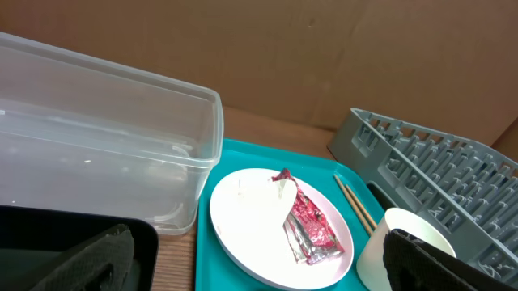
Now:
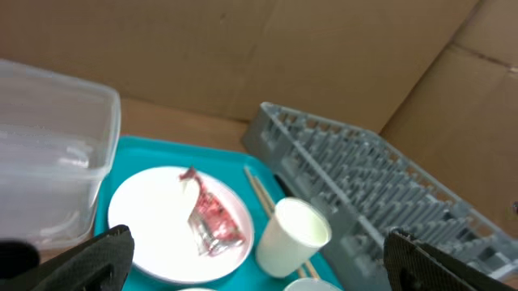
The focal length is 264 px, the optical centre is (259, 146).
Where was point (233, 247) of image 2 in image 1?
[331, 257]
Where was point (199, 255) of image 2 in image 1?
[297, 261]
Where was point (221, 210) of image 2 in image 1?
[318, 215]
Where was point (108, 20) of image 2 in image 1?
[207, 33]
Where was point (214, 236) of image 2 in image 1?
[312, 243]
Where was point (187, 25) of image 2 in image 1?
[277, 32]
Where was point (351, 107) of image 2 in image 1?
[455, 113]
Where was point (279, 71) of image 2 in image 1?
[369, 75]
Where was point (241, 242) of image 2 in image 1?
[339, 253]
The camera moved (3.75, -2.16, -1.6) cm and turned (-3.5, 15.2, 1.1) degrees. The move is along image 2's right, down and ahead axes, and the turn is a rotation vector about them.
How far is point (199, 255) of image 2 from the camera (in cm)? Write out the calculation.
Match in image 1: (297, 261)
Lens distortion: small
With the camera's turn undone = (297, 261) rotated by (3.5, -15.2, -1.1) degrees = (228, 242)
Parallax in x = 228 - 199 = 29 px
Pixels from centre = 228 - 259 = -31 px
Depth = (focal length * move right - pixels from centre * move ahead) / parallax = (264 * 3.75 - (-31) * (-1.6)) / 29 = (990 - 49.6) / 29 = 940.4 / 29 = 32.4 cm
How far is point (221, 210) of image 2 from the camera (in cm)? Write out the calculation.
Match in image 1: (318, 215)
Lens distortion: small
With the camera's turn undone = (318, 215) rotated by (3.5, -15.2, -1.1) degrees = (248, 196)
Parallax in x = 248 - 221 = 27 px
Pixels from centre = 248 - 259 = -11 px
Depth = (focal length * move right - pixels from centre * move ahead) / parallax = (264 * 3.75 - (-11) * (-1.6)) / 27 = (990 - 17.6) / 27 = 972.4 / 27 = 36.0 cm
